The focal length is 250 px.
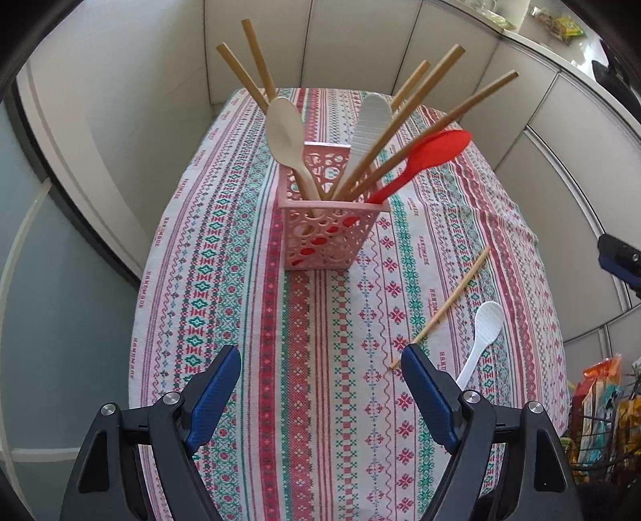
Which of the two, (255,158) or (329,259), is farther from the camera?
(255,158)

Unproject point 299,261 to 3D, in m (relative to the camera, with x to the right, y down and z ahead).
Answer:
(-0.021, -0.019, 0.230)

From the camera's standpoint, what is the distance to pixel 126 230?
27.9 centimetres

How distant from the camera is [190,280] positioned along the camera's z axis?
22.3cm

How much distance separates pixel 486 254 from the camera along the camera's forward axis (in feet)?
0.967

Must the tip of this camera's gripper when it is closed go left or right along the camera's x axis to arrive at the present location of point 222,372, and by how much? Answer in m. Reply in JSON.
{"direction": "left", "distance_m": 0.040}

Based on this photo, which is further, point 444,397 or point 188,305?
point 188,305

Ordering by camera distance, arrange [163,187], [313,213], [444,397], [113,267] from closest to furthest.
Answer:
[444,397] → [313,213] → [113,267] → [163,187]

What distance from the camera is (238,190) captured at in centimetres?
28.1

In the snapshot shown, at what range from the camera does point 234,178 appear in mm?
295

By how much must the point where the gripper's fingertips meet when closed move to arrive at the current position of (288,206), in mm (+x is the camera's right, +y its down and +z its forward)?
(-21, -83, 22)

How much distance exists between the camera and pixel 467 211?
326 mm

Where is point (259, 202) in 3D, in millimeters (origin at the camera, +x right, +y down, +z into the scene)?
(-73, -93, 274)

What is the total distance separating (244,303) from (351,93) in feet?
1.844

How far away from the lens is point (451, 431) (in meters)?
0.060

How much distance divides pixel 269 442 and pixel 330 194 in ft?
0.718

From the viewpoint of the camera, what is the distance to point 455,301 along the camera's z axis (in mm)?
260

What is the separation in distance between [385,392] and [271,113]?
0.243 metres

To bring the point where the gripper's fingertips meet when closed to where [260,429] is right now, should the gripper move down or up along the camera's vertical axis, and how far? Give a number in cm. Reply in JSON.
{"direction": "down", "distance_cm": 9.1}

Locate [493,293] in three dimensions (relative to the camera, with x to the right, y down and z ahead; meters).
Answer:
(0.230, 0.016, 0.274)

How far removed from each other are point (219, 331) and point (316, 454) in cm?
14.1

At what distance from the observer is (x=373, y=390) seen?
208mm

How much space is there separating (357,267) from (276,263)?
3.35 inches

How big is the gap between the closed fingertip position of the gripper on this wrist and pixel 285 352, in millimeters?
92

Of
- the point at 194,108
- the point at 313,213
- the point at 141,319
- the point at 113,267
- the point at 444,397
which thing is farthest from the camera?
the point at 194,108

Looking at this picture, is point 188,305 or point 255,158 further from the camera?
point 255,158

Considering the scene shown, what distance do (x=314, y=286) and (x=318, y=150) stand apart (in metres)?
0.128
